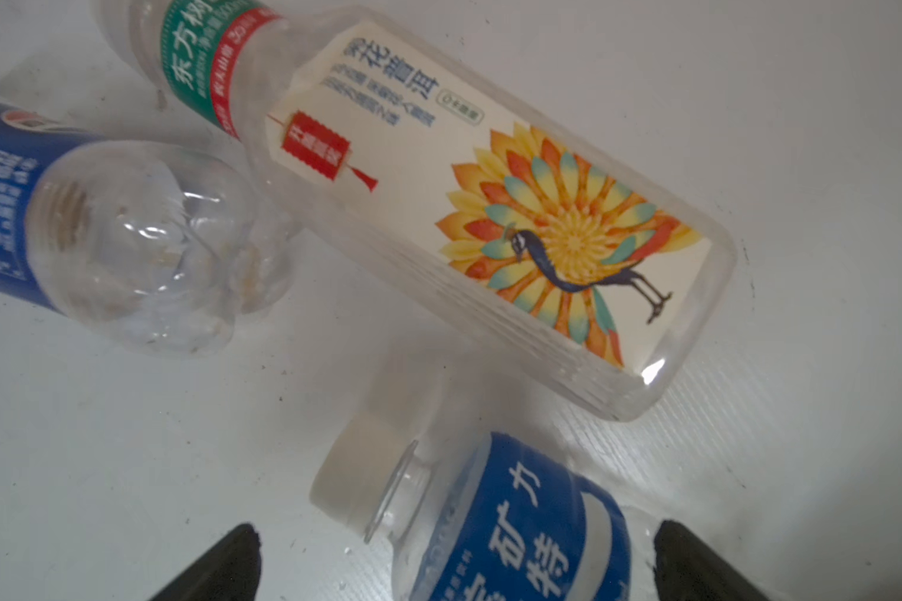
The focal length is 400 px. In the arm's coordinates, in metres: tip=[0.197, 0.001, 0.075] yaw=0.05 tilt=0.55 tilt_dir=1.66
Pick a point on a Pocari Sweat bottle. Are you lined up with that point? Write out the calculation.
Pocari Sweat bottle: at (525, 597)
Going straight down, the gripper lands at: (457, 528)
Error right in the image ≈ 0.017 m
Error up in the image ≈ -0.015 m
Image right, in the arm's axes = (cos(yaw), sin(yaw)) = (cos(0.05), sin(0.05)) = (0.999, 0.050)
Image up, in the arm's axes = (-sin(yaw), cos(yaw)) = (-0.050, 0.999)
Move = error right × image right + error up × image up = 0.017 × (0.999, 0.050) + (-0.015) × (-0.050, 0.999) = (0.018, -0.014) m
Target = tip + move = (0.197, 0.001) + (0.018, -0.014) = (0.215, -0.013) m
Distance to move = √(0.018² + (-0.014)²) = 0.023 m
Lined up (within 0.02 m)? 0.023 ≥ 0.02, so no
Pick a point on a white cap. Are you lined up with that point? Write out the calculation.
White cap: at (364, 459)
Going straight down, the gripper lands at: (457, 528)
Error right in the image ≈ -0.040 m
Error up in the image ≈ 0.003 m
Image right, in the arm's axes = (cos(yaw), sin(yaw)) = (cos(0.05), sin(0.05)) = (0.999, 0.050)
Image up, in the arm's axes = (-sin(yaw), cos(yaw)) = (-0.050, 0.999)
Move = error right × image right + error up × image up = -0.040 × (0.999, 0.050) + 0.003 × (-0.050, 0.999) = (-0.040, 0.001) m
Target = tip + move = (0.197, 0.001) + (-0.040, 0.001) = (0.157, 0.002) m
Distance to move = √((-0.040)² + 0.001²) = 0.040 m
Lined up (within 0.02 m)? 0.040 ≥ 0.02, so no
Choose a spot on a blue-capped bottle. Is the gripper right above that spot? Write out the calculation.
Blue-capped bottle: at (124, 233)
Going straight down, the gripper lands at: (457, 528)
Error right in the image ≈ -0.096 m
Error up in the image ≈ 0.075 m
Image right, in the arm's axes = (cos(yaw), sin(yaw)) = (cos(0.05), sin(0.05)) = (0.999, 0.050)
Image up, in the arm's axes = (-sin(yaw), cos(yaw)) = (-0.050, 0.999)
Move = error right × image right + error up × image up = -0.096 × (0.999, 0.050) + 0.075 × (-0.050, 0.999) = (-0.100, 0.070) m
Target = tip + move = (0.197, 0.001) + (-0.100, 0.070) = (0.097, 0.071) m
Distance to move = √((-0.100)² + 0.070²) = 0.122 m
Lined up (within 0.02 m)? 0.122 ≥ 0.02, so no
